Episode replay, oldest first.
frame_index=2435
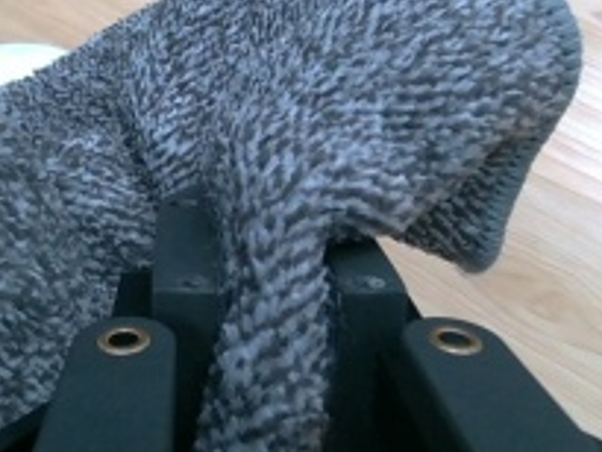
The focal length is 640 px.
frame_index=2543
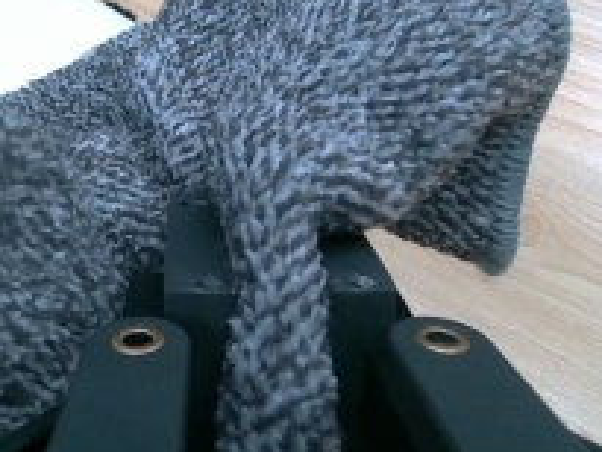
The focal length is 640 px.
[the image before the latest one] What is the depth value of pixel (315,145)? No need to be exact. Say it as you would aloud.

Nine centimetres.

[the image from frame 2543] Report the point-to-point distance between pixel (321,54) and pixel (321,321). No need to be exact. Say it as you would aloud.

Four centimetres.

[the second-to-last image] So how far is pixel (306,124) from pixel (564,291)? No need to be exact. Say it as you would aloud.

Twenty-one centimetres.

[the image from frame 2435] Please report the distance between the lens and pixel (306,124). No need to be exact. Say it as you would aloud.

Nine centimetres.

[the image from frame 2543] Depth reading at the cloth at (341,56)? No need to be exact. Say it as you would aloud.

Nine centimetres.

